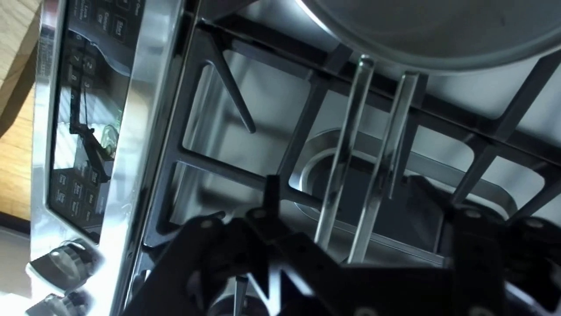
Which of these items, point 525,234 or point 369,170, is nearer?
point 525,234

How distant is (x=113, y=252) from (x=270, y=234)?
29.7cm

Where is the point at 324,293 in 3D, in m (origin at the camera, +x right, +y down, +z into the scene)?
(0.010, 0.031, 0.075)

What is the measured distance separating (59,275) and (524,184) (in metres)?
0.498

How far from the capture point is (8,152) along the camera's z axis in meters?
1.360

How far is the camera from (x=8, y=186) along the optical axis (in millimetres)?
1426

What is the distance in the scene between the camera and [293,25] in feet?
0.851

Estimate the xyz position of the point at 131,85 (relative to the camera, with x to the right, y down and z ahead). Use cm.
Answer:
(-12.9, -6.3, 27.4)

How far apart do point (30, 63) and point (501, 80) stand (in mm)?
636

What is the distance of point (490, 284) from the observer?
0.262ft

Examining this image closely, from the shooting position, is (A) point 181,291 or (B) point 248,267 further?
(B) point 248,267

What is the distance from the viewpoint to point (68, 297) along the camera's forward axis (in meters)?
0.378

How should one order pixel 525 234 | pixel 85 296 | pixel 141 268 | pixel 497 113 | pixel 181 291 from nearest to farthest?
pixel 181 291 < pixel 525 234 < pixel 497 113 < pixel 141 268 < pixel 85 296

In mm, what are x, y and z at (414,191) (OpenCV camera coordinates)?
(63, 15, 156)

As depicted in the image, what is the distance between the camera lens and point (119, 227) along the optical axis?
323 millimetres

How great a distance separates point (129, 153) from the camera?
0.293 meters

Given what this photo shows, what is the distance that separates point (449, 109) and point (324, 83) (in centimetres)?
11.4

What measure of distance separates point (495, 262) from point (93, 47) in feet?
1.075

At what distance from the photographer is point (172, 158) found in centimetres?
27.8

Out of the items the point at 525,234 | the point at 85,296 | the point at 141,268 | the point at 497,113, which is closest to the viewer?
the point at 525,234

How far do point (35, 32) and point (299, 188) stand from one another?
1.479ft

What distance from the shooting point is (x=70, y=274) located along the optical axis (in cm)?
34.4
